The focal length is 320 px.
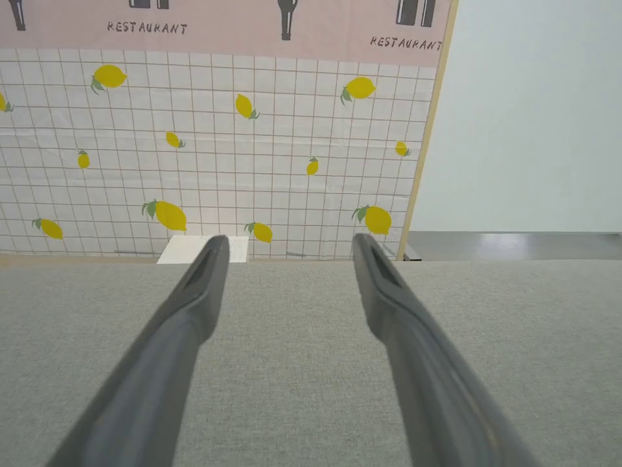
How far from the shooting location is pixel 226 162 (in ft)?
2.62

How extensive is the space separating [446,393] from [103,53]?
2.853 feet

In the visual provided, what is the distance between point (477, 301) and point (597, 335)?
109 mm

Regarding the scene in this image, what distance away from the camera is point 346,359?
0.893ft

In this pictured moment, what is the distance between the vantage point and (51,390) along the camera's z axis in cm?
21.3

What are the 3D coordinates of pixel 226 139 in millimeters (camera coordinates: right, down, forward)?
(-214, -237, 772)

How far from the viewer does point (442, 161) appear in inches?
42.69

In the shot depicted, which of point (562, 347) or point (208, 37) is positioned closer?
point (562, 347)

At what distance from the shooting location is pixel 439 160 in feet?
3.55

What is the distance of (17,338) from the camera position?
25.3cm

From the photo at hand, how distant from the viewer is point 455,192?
3.758ft

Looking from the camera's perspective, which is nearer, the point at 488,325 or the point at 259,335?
the point at 259,335

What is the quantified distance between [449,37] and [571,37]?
1.707 ft

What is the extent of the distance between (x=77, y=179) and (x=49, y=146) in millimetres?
100

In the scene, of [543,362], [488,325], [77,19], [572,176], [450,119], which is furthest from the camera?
[572,176]

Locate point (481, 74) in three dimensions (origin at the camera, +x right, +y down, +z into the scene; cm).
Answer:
(50.6, -47.7, 97.2)

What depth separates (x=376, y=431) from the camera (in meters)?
0.22

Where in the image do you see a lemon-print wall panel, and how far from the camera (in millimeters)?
[170, 143], 755 millimeters
